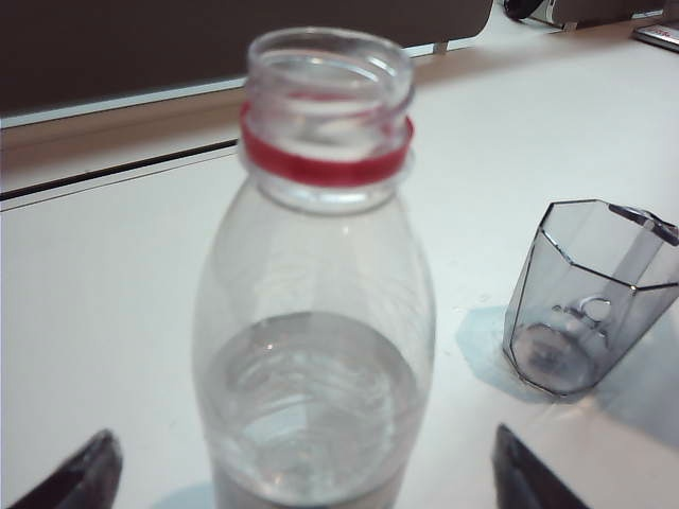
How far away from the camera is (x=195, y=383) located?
0.939 ft

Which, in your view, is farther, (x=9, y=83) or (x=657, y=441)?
(x=9, y=83)

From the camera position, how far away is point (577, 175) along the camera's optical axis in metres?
0.537

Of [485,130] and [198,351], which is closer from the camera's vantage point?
[198,351]

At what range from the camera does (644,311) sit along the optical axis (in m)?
0.245

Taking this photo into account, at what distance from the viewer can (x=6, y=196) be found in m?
0.412

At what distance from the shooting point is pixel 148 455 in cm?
25.0

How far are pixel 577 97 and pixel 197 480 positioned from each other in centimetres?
73.5

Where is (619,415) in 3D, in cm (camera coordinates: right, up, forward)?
(16.5, -9.7, 29.5)

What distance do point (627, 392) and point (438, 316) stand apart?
0.127 metres

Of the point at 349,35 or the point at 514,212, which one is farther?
the point at 349,35

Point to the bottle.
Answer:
[319,349]

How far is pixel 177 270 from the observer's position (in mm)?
360

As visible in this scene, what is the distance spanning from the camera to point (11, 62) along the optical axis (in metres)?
0.457

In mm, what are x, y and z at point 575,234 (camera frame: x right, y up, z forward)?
(142, 13, 303)

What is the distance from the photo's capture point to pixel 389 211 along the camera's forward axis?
449 mm

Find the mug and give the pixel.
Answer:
[590,303]

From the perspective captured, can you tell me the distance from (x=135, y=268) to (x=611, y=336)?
1.039 ft

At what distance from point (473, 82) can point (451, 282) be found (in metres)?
0.478
